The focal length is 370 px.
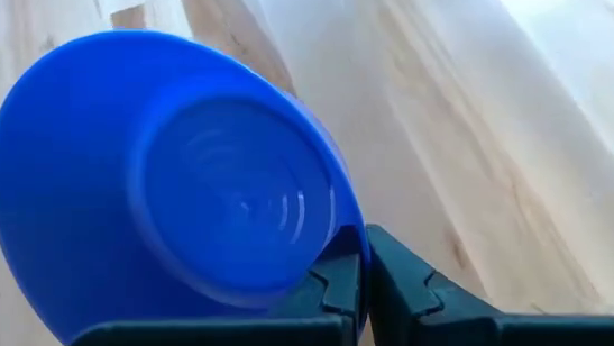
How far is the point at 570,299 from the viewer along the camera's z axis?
14.5 cm

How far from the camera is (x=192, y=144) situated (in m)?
0.130

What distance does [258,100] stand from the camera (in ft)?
0.405

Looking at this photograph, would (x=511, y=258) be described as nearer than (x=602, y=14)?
Yes

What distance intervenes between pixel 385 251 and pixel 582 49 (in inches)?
7.31

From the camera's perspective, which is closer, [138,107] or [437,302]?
[437,302]

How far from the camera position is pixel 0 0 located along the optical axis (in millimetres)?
238

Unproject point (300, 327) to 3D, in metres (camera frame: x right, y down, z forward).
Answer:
(-0.001, 0.015, 0.034)

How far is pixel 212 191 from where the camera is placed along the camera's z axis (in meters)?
0.130

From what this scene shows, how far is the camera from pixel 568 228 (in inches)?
6.11

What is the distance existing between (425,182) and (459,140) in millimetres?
28

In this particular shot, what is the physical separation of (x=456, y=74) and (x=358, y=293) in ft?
0.520

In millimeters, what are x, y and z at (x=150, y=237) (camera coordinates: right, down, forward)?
(-56, 23, 134)

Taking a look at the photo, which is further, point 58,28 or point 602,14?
point 58,28

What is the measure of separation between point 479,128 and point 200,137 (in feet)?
0.434

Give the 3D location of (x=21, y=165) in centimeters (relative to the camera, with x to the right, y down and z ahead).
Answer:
(-8.9, -0.2, 11.8)

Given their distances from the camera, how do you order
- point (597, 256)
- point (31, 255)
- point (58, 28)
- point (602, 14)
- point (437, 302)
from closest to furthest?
point (437, 302), point (31, 255), point (597, 256), point (602, 14), point (58, 28)

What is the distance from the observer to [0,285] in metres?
0.173

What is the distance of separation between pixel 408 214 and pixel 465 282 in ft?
0.125

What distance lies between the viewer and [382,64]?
0.195 metres

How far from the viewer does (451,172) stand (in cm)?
17.0

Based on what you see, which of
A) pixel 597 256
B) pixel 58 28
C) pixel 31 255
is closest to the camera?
pixel 31 255

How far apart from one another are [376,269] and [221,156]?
0.232 feet
